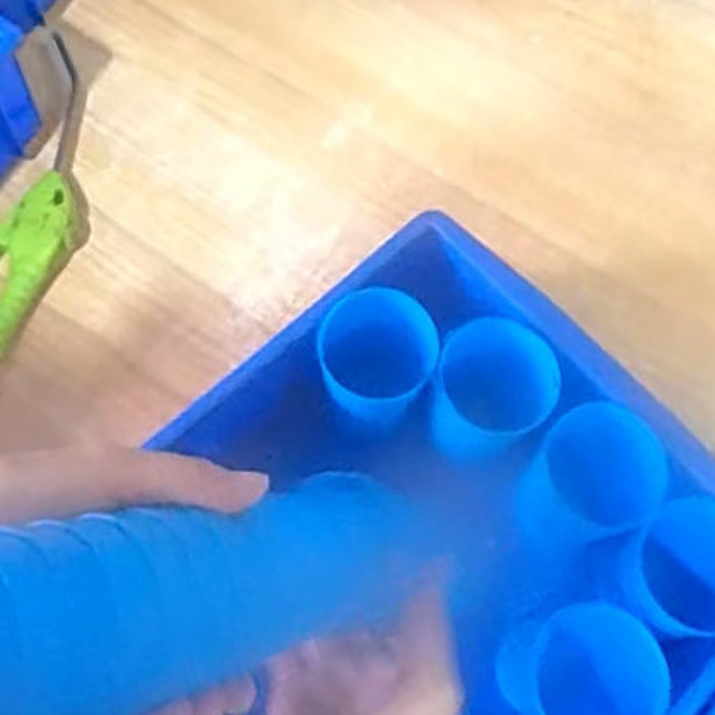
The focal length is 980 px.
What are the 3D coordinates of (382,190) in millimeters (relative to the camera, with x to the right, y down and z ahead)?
(17, -116, 672)

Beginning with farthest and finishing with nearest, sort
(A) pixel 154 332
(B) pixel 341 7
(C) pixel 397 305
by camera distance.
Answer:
1. (B) pixel 341 7
2. (A) pixel 154 332
3. (C) pixel 397 305

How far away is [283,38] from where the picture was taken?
2.280ft

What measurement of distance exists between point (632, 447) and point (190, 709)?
27.4cm

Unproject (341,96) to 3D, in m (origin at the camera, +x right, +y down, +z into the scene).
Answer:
(-0.012, -0.188, 0.686)

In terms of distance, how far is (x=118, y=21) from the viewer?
2.319 ft

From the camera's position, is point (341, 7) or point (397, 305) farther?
point (341, 7)

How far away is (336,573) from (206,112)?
391 millimetres

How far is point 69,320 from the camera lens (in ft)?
2.061

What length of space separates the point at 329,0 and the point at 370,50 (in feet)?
0.179

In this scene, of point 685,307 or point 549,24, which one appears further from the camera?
point 549,24

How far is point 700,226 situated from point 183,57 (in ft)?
1.266

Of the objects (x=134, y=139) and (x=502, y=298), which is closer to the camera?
(x=502, y=298)

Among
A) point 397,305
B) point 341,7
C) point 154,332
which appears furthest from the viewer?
point 341,7

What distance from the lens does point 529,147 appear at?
27.06 inches

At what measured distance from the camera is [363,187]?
67.0 centimetres

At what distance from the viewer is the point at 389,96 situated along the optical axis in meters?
0.686

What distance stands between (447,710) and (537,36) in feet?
1.635

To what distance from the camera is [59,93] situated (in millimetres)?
687

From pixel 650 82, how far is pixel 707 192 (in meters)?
0.097

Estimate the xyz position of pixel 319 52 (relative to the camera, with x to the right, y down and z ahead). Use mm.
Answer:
(-28, -223, 695)

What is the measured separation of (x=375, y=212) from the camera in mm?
668

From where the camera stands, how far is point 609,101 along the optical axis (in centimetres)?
70.6
